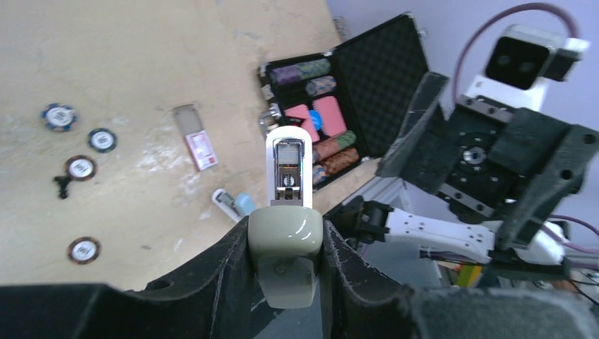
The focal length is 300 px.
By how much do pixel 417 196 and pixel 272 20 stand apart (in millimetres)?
642

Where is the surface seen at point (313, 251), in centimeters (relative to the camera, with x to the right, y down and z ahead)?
(0.4, 3.0, 11.6)

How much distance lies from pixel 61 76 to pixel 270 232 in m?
0.52

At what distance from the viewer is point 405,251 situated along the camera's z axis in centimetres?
90.8

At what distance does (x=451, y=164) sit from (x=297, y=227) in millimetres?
205

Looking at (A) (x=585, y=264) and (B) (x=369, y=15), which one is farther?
(B) (x=369, y=15)

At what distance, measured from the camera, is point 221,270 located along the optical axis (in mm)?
82

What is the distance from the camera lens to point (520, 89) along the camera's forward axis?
26.3cm

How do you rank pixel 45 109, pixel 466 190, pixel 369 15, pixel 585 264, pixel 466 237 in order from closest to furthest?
pixel 466 190 < pixel 45 109 < pixel 466 237 < pixel 585 264 < pixel 369 15

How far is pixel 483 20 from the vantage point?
624mm

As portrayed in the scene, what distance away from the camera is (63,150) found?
0.44m

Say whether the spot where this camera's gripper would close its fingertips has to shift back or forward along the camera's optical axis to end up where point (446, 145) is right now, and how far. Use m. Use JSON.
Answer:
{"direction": "forward", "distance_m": 0.124}

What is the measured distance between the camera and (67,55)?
1.504ft

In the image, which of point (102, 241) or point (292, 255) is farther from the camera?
point (102, 241)

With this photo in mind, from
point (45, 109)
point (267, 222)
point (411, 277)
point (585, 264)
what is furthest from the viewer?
point (411, 277)

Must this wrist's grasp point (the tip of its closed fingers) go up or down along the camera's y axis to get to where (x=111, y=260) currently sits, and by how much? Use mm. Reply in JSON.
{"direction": "down", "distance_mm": 111}

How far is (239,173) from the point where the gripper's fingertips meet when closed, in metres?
0.48

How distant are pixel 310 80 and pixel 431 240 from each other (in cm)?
44.0

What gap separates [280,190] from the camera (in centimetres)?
14.8

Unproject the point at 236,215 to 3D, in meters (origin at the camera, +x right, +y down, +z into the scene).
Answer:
(-0.128, 0.082, 0.578)

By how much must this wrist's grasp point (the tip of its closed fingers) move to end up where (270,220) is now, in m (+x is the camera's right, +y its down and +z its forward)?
(-0.005, -0.006, -0.033)

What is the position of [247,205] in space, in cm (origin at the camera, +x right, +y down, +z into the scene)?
(-9.8, 5.8, 52.5)

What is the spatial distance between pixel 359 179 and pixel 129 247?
56.2cm

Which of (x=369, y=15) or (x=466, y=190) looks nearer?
(x=466, y=190)

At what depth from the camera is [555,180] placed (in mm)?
212

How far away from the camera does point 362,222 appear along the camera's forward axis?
0.65m
